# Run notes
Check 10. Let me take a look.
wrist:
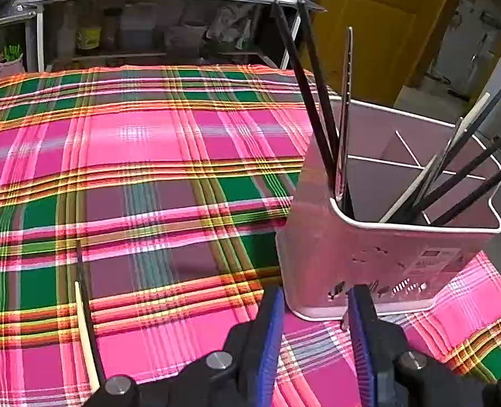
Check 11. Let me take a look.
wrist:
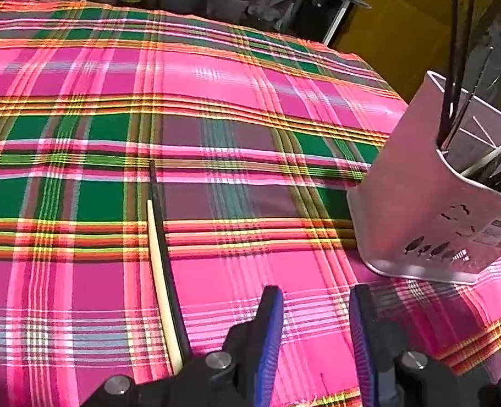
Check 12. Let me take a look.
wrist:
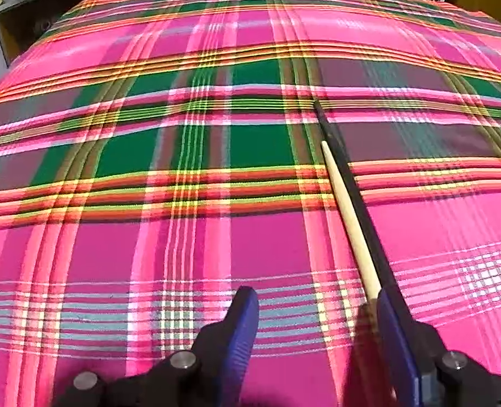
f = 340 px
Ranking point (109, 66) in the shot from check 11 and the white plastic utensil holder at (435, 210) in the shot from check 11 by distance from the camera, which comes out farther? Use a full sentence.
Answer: In terms of distance to the camera, between point (109, 66) in the shot from check 11 and the white plastic utensil holder at (435, 210) in the shot from check 11 the larger belongs to point (109, 66) in the shot from check 11.
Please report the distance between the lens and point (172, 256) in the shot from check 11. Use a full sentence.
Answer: From the lens, point (172, 256) in the shot from check 11 is about 21.3 centimetres away.
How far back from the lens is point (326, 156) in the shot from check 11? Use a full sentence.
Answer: Point (326, 156) in the shot from check 11 has a depth from the camera of 33.4 centimetres.
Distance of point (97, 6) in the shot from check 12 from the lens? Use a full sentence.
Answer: The distance between the camera and point (97, 6) in the shot from check 12 comes out to 42.0 centimetres.
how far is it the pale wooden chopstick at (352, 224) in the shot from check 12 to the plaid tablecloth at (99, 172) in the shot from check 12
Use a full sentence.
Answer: The Euclidean distance from the pale wooden chopstick at (352, 224) in the shot from check 12 to the plaid tablecloth at (99, 172) in the shot from check 12 measures 13.7 centimetres.
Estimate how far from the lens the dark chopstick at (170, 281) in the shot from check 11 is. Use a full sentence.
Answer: From where the picture was taken, the dark chopstick at (170, 281) in the shot from check 11 is about 19.8 centimetres away.
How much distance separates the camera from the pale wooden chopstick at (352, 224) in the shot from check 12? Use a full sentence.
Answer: The distance from the camera to the pale wooden chopstick at (352, 224) in the shot from check 12 is 14.6 centimetres.
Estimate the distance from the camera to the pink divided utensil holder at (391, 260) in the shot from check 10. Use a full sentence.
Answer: From where the picture was taken, the pink divided utensil holder at (391, 260) in the shot from check 10 is about 20.9 centimetres away.
